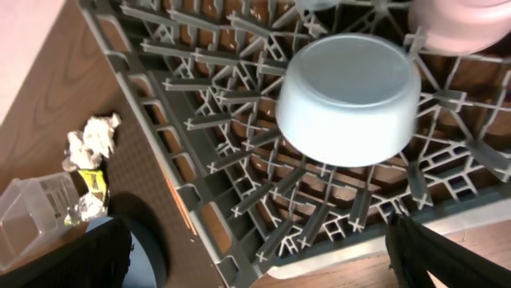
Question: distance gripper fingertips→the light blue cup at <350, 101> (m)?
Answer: 0.127 metres

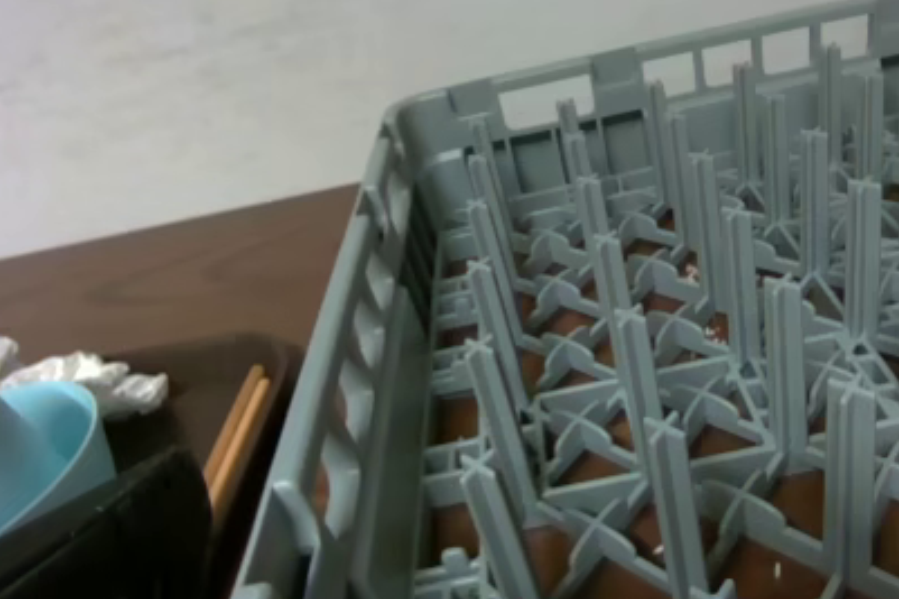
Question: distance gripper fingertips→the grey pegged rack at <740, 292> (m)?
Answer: 0.224 metres

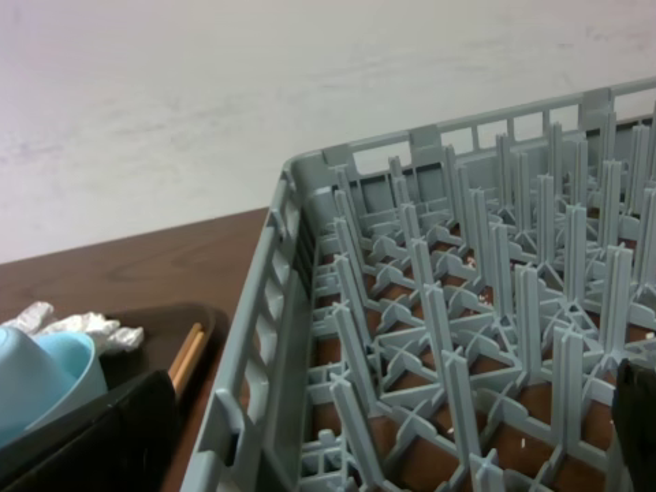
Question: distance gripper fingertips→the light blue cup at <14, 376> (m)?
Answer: 0.300 metres

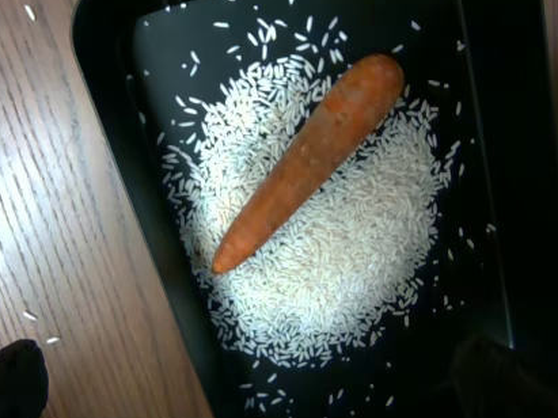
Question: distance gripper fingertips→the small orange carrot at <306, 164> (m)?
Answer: 0.120 metres

